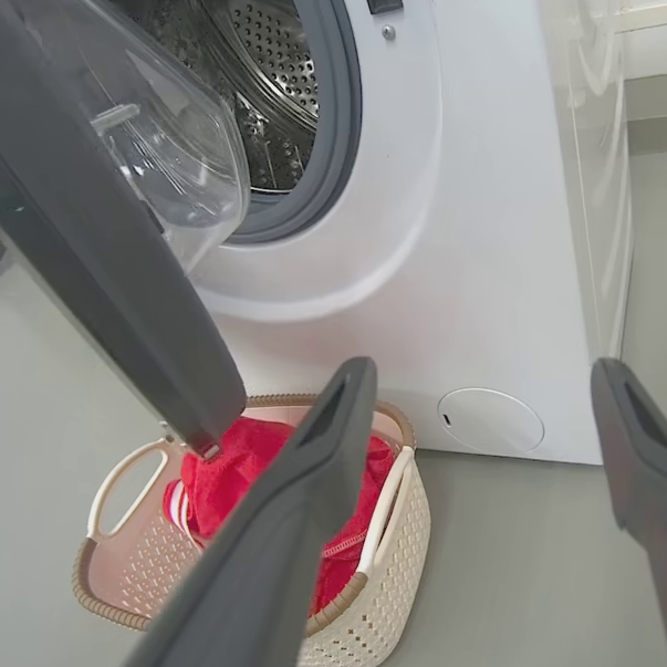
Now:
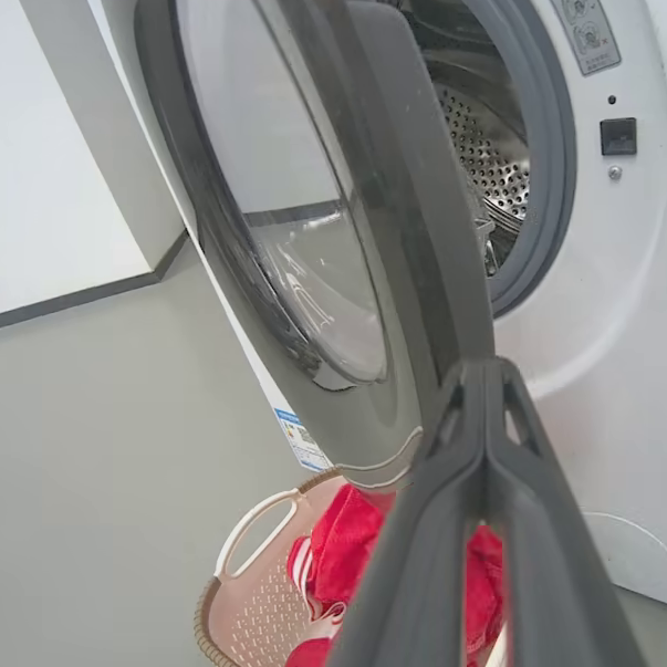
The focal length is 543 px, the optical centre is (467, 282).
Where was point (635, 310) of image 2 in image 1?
[439, 174]
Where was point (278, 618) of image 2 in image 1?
[163, 561]
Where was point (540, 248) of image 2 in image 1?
[340, 135]
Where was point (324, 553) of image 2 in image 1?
[197, 487]
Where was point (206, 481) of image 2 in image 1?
[81, 467]
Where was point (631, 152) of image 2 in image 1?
[397, 6]
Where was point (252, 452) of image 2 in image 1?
[128, 428]
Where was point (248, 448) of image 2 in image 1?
[122, 425]
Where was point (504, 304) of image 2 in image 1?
[325, 201]
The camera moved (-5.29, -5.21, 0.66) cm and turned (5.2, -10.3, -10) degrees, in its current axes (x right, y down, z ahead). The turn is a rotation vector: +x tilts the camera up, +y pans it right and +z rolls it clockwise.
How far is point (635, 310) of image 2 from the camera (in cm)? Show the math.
Same point in image 1: (439, 174)
Lens distortion: small
Corrected for the turn = (439, 174) rotated by (-5.2, 10.3, 10) degrees = (551, 229)
Disparity in x = 551 − 635 = -84 px
Pixels from centre = 551 − 467 = 84 px
Depth = (focal length × move right − pixels from centre × move ahead) / disparity = (543 × (-5.29) − 84 × 0.66) / (-84) = (-2872.47 − 55.44) / (-84) = -2927.91 / (-84) = 34.9 cm
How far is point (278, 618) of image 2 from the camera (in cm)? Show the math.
Same point in image 1: (163, 561)
Lens distortion: too large to triangulate
Depth by eye ≈ 49.7 cm
